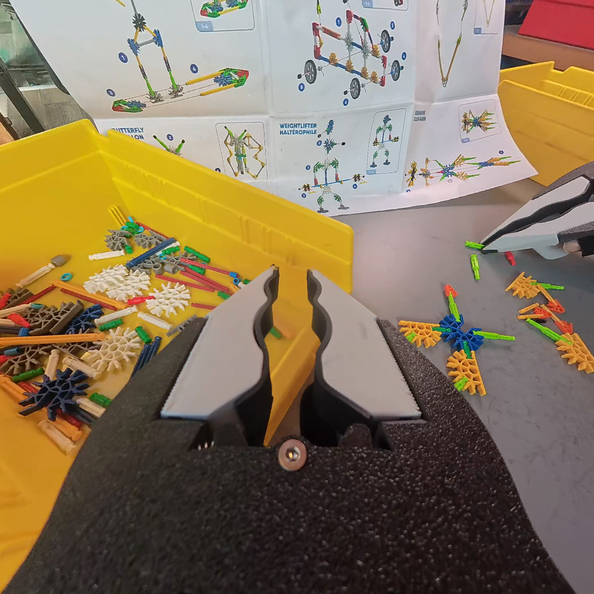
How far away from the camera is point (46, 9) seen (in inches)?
7.55

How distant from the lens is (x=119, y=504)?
4.5cm

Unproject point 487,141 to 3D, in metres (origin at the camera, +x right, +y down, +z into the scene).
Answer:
(0.289, -0.235, 0.378)

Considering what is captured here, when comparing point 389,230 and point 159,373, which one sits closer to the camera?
point 159,373

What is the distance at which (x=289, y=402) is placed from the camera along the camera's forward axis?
0.166 m

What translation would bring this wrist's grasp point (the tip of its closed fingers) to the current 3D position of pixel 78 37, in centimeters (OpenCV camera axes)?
(-18.0, -20.0, 5.3)

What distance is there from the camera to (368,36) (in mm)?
264

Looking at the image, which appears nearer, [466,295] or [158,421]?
[158,421]

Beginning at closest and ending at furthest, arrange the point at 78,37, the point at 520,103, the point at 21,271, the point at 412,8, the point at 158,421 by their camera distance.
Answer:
the point at 158,421, the point at 78,37, the point at 21,271, the point at 412,8, the point at 520,103

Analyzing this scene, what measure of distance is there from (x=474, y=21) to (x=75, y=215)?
1.782 ft

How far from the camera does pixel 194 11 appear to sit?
0.693 ft

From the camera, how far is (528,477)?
17.4 cm

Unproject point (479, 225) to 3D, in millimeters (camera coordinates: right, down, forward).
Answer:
(248, -98, 338)

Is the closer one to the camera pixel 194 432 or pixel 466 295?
pixel 194 432

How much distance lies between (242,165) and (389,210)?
208 millimetres

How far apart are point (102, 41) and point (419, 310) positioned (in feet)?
1.217

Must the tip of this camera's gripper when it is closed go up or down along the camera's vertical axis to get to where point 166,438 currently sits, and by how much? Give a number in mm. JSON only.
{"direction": "down", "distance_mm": 48}

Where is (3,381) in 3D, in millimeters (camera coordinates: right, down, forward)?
(-218, 63, 185)

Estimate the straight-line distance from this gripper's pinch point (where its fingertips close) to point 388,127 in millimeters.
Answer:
297

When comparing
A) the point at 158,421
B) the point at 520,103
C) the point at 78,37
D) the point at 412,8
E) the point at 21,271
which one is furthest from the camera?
the point at 520,103

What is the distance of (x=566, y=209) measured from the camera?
26.3 centimetres

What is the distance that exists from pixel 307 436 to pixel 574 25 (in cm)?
89.6

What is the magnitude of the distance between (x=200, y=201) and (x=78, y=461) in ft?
0.689

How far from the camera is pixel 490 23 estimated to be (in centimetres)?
33.8

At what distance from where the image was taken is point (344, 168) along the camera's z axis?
35.0 centimetres

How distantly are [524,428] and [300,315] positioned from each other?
0.646ft

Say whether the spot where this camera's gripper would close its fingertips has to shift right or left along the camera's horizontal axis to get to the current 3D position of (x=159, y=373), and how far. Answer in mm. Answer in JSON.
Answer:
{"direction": "left", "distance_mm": 41}
